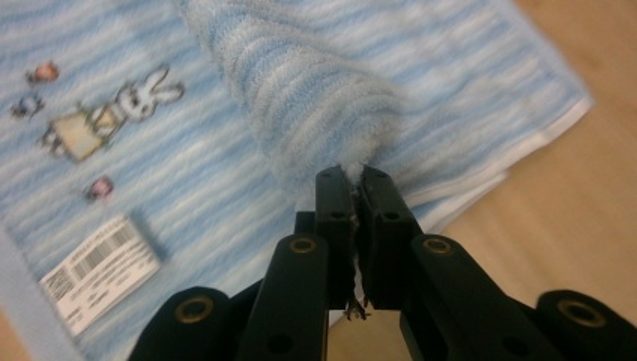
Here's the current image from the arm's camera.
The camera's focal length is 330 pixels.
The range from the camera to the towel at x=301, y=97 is 14 centimetres.
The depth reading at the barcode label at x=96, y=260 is 13 centimetres.
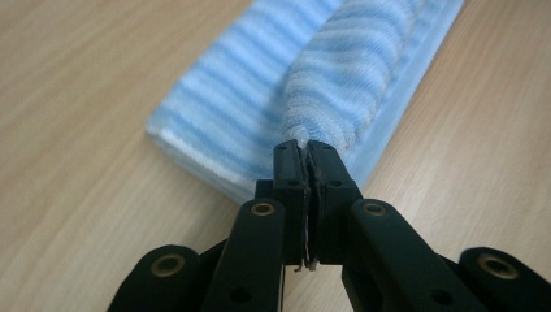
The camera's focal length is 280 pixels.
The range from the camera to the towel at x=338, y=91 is 17 centimetres.
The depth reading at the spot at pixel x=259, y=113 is 18 centimetres.
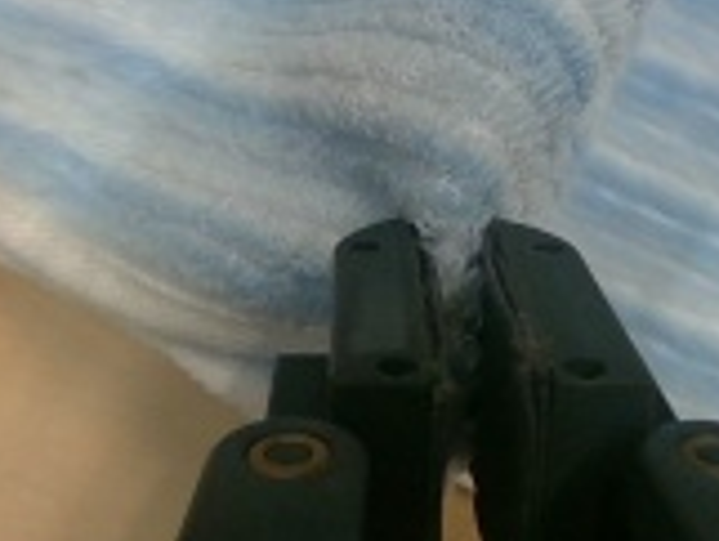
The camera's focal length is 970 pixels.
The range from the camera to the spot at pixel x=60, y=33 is 17 centimetres.
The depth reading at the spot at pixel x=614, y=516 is 8 centimetres.
